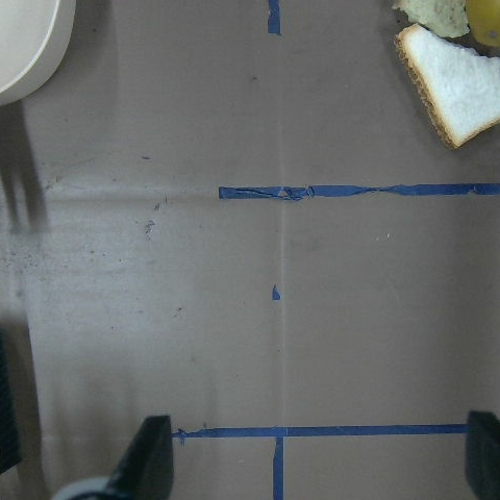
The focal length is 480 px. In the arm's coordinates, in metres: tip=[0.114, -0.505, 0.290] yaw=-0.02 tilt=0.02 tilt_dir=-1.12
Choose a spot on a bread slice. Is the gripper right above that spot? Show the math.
Bread slice: at (459, 82)
Going straight down, the gripper lands at: (291, 271)
Offset right in the picture ≈ 0.145 m
Offset up in the picture ≈ 0.163 m
Picture right, in the arm's axes = (cos(yaw), sin(yaw)) = (cos(-0.02), sin(-0.02)) = (1.000, -0.020)
Picture up, in the arm's axes = (-sin(yaw), cos(yaw)) = (0.020, 1.000)
Move = offset right × picture right + offset up × picture up = 0.145 × (1.000, -0.020) + 0.163 × (0.020, 1.000) = (0.148, 0.160) m
New position = tip + move = (0.114, -0.505) + (0.148, 0.160) = (0.262, -0.345) m
Distance to move = √(0.148² + 0.160²) = 0.218 m
Lined up (within 0.02 m)? 0.218 ≥ 0.02, so no
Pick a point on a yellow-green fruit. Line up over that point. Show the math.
Yellow-green fruit: at (499, 21)
Going straight down, the gripper lands at: (291, 271)
Offset right in the picture ≈ 0.160 m
Offset up in the picture ≈ 0.200 m
Picture right, in the arm's axes = (cos(yaw), sin(yaw)) = (cos(-0.02), sin(-0.02)) = (1.000, -0.020)
Picture up, in the arm's axes = (-sin(yaw), cos(yaw)) = (0.020, 1.000)
Move = offset right × picture right + offset up × picture up = 0.160 × (1.000, -0.020) + 0.200 × (0.020, 1.000) = (0.164, 0.197) m
New position = tip + move = (0.114, -0.505) + (0.164, 0.197) = (0.278, -0.308) m
Distance to move = √(0.164² + 0.197²) = 0.256 m
Lined up to begin with (within 0.02 m)? 0.256 ≥ 0.02, so no
